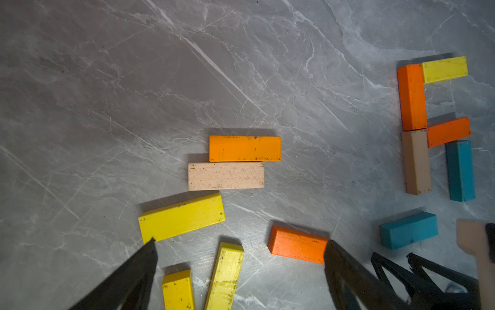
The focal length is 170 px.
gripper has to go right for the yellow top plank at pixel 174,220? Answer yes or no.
No
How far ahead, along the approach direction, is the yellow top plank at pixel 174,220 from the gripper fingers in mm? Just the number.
76
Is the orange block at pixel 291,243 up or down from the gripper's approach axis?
down
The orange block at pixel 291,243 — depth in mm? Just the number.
216
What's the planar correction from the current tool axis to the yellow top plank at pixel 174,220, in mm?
74 left, then 59 down
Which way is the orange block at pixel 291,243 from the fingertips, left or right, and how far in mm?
61 right
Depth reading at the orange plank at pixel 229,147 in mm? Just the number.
201
